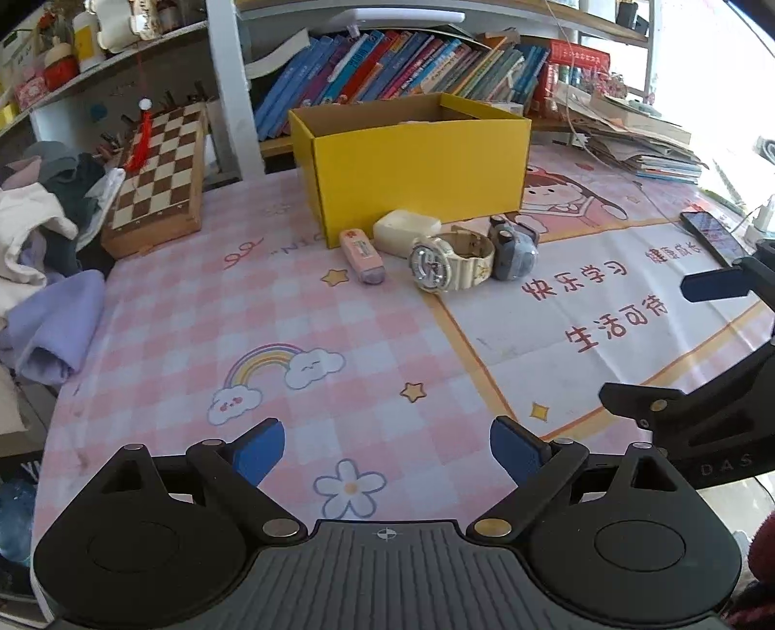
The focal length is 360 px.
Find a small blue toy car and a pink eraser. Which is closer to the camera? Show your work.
Small blue toy car: pixel (514, 247), depth ≈ 27.9 cm
Pink eraser: pixel (362, 256), depth ≈ 31.3 cm
Compare the depths: 27.9 < 31.3
Closer to the camera: small blue toy car
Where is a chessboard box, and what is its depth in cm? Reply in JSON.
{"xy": [158, 175], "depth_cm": 39.4}
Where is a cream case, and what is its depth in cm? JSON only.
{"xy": [406, 230], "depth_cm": 31.9}
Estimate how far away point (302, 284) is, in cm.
31.6
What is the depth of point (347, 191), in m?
0.32
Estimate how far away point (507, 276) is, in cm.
29.5
